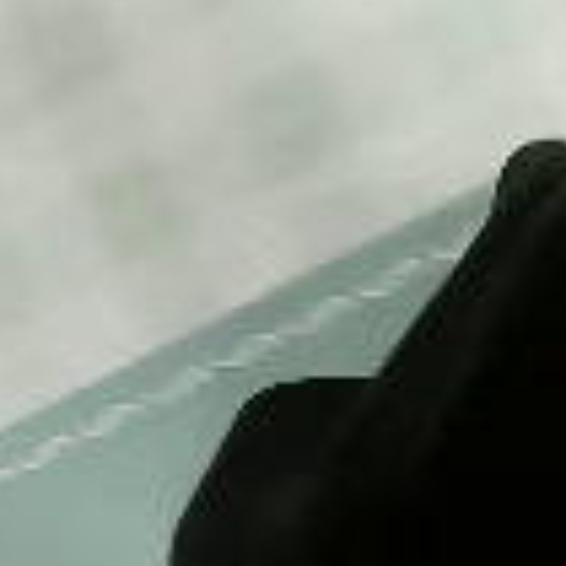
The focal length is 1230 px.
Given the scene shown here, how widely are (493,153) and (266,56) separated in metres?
0.110

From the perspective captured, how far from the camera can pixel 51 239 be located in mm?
580

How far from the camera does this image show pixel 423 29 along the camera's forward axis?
0.544 m

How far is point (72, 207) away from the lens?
22.80 inches

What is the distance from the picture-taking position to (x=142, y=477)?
55.7 cm

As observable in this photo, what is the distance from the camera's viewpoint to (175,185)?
0.566 meters

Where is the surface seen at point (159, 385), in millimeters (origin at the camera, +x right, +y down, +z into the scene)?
(-56, 46, 560)

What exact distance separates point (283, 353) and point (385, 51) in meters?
0.136

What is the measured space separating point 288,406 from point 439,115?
14.0cm

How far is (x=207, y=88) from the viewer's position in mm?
567

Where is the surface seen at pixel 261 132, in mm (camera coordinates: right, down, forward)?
(-9, -65, 558)

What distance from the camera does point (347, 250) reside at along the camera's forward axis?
543mm

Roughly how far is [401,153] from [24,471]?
0.741 ft

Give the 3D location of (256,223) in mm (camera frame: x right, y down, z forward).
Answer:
(-12, -26, 555)

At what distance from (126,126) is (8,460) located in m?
0.163

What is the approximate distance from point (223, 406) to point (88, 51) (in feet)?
0.569

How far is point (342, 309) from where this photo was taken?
21.25 inches

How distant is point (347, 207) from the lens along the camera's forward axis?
54.5 centimetres
